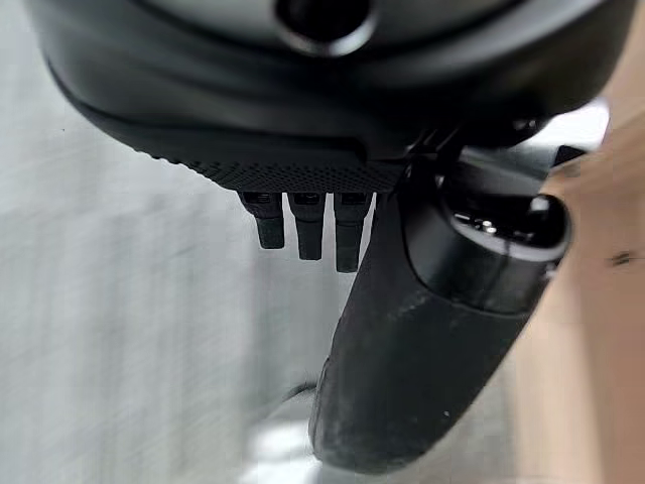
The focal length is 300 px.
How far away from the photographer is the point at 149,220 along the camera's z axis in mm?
570

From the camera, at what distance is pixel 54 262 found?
0.529 m

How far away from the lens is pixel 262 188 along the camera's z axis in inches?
3.40

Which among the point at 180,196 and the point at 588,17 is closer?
the point at 588,17

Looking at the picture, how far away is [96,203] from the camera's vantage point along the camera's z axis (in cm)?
56.1

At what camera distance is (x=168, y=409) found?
0.509 meters

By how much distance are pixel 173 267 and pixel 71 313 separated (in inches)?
6.86

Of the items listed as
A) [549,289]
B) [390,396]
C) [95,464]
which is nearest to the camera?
[390,396]

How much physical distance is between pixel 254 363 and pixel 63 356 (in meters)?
0.306

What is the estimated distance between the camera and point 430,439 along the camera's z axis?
3.49 inches

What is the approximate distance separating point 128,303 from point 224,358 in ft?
0.629

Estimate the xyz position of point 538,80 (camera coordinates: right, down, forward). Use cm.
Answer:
(3.0, -2.6, 4.6)

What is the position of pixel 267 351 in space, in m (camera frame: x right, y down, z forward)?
(-0.127, 0.175, 0.555)

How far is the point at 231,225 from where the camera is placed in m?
0.592

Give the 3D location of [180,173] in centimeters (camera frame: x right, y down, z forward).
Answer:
(-30.5, -15.7, 59.7)

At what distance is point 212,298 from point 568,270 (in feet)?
2.278

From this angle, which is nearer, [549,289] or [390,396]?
[390,396]

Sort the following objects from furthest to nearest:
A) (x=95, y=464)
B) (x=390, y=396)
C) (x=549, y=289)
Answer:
(x=549, y=289)
(x=95, y=464)
(x=390, y=396)

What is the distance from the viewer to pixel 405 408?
0.259 feet

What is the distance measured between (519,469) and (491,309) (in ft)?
2.450

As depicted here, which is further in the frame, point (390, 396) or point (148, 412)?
point (148, 412)

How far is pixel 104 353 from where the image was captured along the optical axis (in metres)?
0.512

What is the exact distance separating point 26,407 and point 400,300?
2.262 feet
